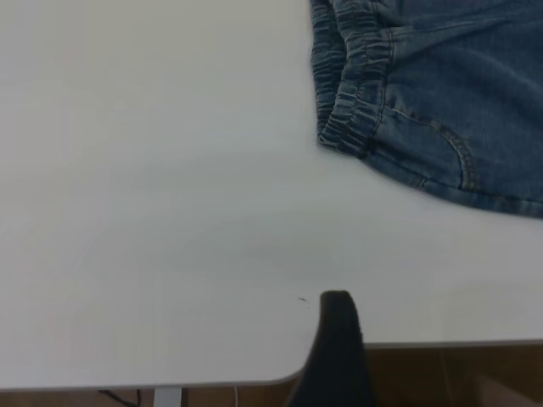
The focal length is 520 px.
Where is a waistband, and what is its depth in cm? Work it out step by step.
Position in the image: (351, 57)
Endpoints: (314, 78), (385, 78)
Size in pixels = 385 - 314 = 71 px
Real size: about 6.8 cm
Depth = focal length * real size / size in pixels = 520 * 6.8 / 71 = 49.8 cm
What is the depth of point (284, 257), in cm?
43.1
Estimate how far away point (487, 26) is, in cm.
46.8
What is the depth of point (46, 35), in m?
0.546
